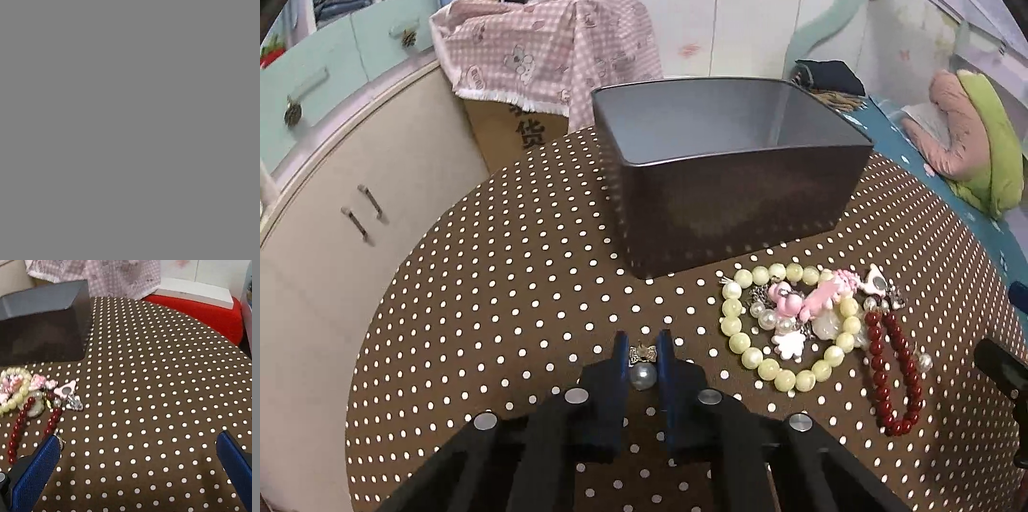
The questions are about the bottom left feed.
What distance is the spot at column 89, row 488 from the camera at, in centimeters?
roughly 13.1 cm

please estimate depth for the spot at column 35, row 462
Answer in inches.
roughly 3.3 in

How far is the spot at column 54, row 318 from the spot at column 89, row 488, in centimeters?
roughly 15.9 cm

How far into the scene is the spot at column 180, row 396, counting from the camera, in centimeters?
roughly 18.4 cm

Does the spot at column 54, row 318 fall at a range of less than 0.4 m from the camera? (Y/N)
Y

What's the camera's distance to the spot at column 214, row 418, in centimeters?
roughly 16.5 cm

